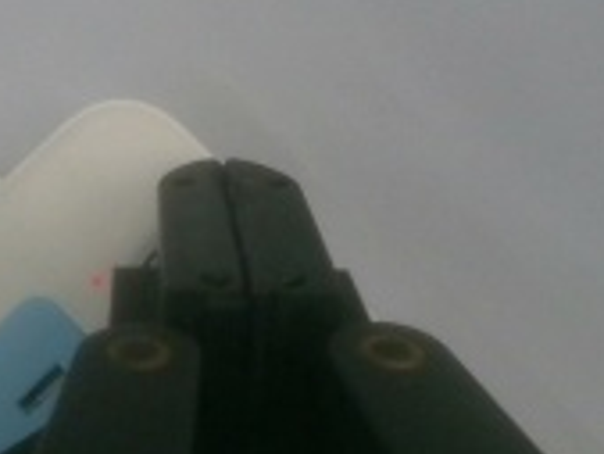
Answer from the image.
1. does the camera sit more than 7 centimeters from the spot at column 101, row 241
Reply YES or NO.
YES.
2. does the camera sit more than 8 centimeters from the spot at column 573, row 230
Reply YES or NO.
YES.
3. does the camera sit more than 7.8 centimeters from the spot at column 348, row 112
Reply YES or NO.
YES.
